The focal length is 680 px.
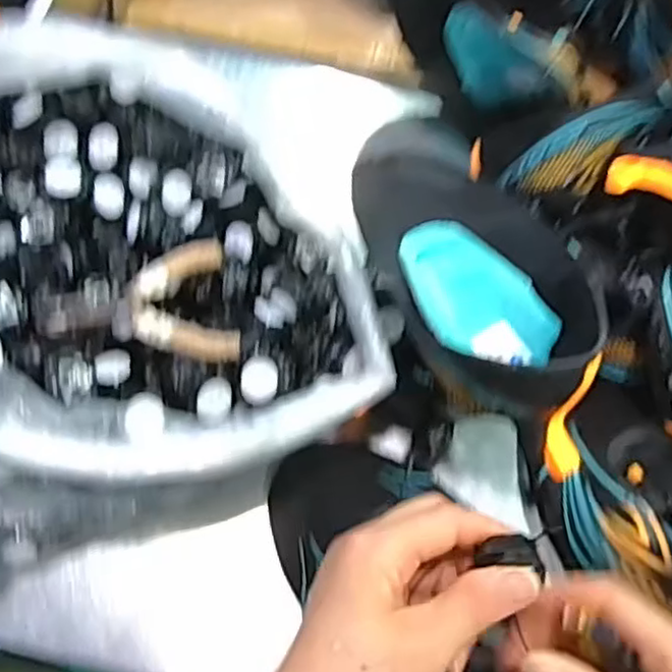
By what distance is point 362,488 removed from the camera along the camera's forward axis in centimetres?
43.3

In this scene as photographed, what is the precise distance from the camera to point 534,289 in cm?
42.4

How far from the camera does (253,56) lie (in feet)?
2.000

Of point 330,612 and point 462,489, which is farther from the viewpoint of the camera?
point 462,489

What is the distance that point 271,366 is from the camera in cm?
37.7

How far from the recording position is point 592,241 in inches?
18.36

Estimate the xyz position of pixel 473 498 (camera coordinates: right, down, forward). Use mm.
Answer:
(88, 104, 465)

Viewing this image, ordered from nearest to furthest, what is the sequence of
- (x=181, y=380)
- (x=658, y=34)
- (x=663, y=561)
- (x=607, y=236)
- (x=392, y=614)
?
(x=392, y=614) → (x=181, y=380) → (x=663, y=561) → (x=607, y=236) → (x=658, y=34)

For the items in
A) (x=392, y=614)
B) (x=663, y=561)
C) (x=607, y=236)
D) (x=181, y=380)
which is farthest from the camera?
(x=607, y=236)

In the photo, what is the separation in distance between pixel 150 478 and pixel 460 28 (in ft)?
1.359

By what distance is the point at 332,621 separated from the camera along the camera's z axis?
282mm

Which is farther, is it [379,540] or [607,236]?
[607,236]

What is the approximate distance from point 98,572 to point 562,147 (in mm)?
402

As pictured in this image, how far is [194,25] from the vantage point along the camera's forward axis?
0.601 m

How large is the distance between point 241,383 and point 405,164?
0.606ft

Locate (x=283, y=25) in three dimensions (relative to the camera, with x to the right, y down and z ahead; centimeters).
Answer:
(-4.8, -28.5, 59.8)

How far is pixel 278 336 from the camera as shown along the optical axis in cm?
40.8

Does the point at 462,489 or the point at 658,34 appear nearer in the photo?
the point at 462,489

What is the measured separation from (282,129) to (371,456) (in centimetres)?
33.6

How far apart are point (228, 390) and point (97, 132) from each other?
18.0cm

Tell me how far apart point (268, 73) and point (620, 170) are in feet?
1.093

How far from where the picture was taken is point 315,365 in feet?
1.299

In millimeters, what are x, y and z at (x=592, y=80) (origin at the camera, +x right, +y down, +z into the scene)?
(230, -231, 614)
